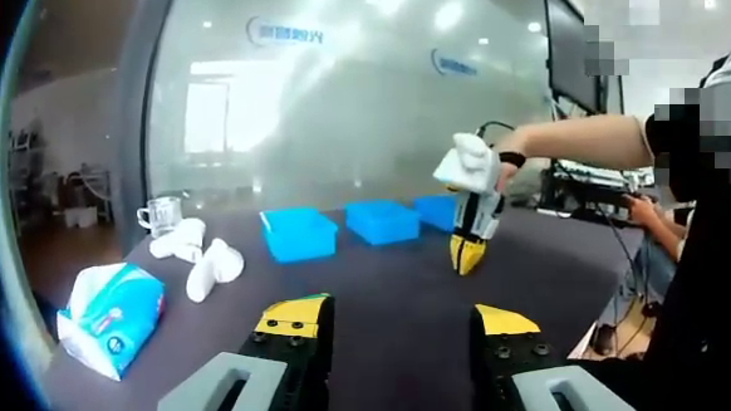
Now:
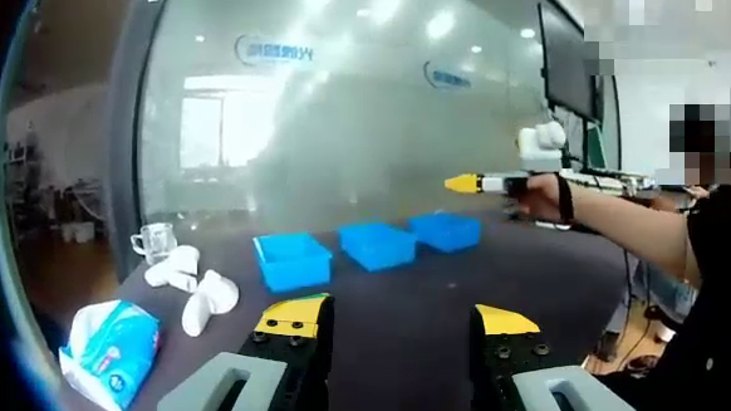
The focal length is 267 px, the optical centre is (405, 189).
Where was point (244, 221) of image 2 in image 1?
[249, 201]
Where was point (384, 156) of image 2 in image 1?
[390, 140]
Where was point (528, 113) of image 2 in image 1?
[532, 103]
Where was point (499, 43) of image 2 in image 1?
[505, 34]
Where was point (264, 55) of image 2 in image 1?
[275, 37]
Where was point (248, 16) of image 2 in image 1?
[258, 1]
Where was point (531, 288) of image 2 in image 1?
[531, 268]
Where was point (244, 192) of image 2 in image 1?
[249, 174]
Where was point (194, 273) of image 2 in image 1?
[199, 245]
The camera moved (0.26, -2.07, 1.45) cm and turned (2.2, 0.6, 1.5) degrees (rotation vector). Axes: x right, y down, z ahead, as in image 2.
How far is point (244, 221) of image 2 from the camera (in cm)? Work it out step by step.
In image 1: (249, 201)
Lens distortion: too large to triangulate
Depth ≈ 63.5 cm
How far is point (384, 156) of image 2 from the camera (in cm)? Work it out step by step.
In image 1: (390, 140)
Lens distortion: small
With the camera's turn undone = (390, 140) rotated by (-2.2, -0.6, -1.5) degrees = (386, 151)
Shift in y = 151 − 156 = -5 px, too small to triangulate
Depth ≈ 85.7 cm
